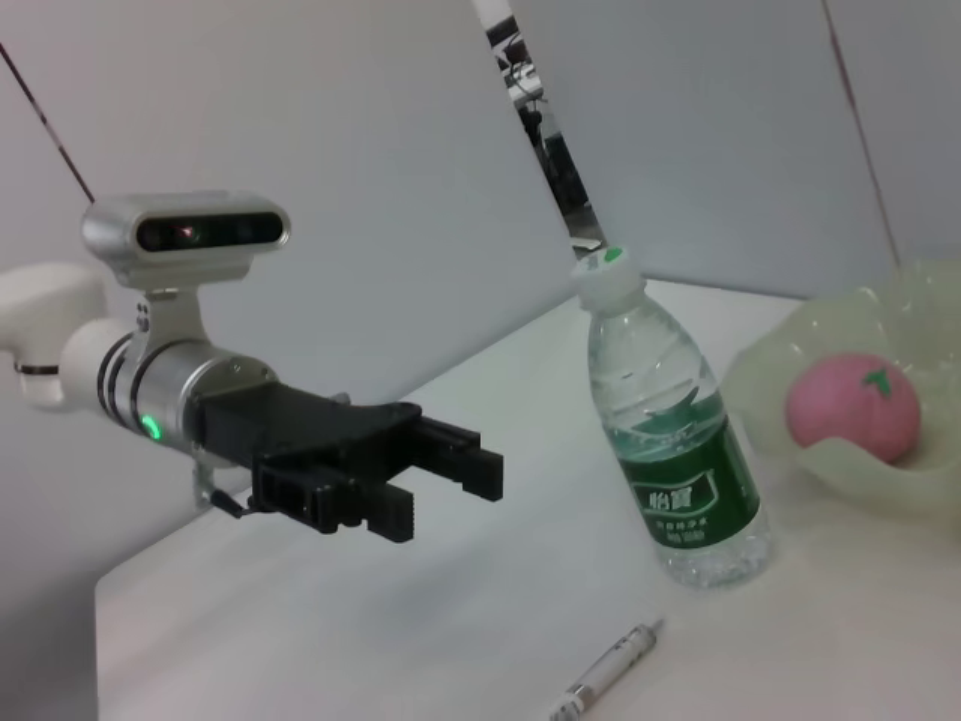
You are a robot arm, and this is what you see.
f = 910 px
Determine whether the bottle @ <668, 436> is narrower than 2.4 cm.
No.
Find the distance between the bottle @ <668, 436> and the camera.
About 17.2 in.
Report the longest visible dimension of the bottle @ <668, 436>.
About 7.3 in.
